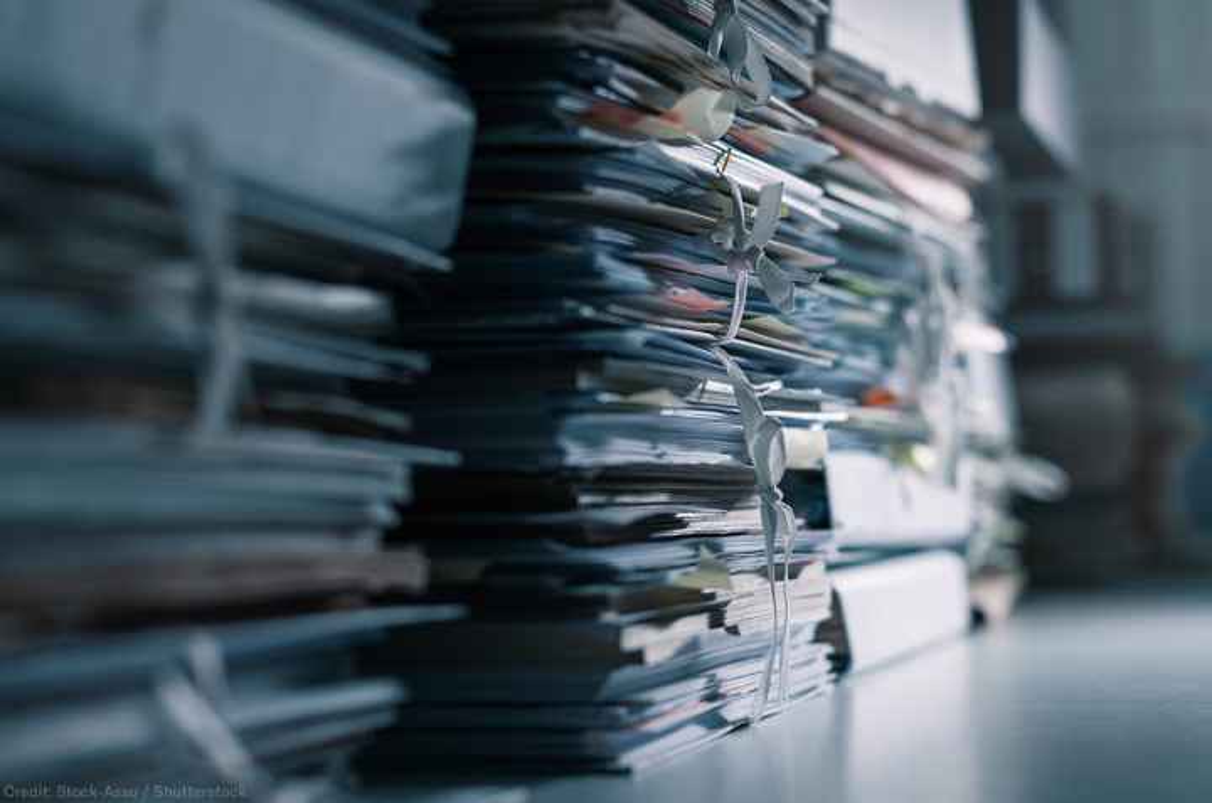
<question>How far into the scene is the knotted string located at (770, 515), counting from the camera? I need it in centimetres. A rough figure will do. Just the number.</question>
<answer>150</answer>
